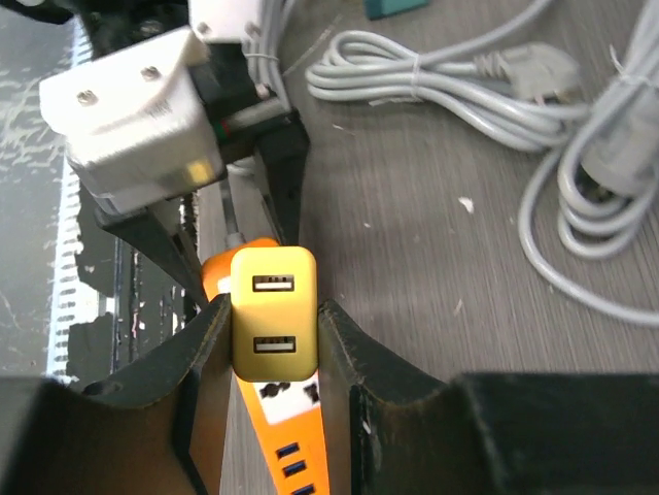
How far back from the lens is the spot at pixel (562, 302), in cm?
25.9 cm
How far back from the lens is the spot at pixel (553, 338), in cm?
25.5 cm
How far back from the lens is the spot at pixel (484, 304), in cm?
26.9 cm
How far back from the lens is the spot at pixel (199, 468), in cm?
8.0 cm
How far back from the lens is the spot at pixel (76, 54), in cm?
41.7 cm
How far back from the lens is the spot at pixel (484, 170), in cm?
29.0 cm
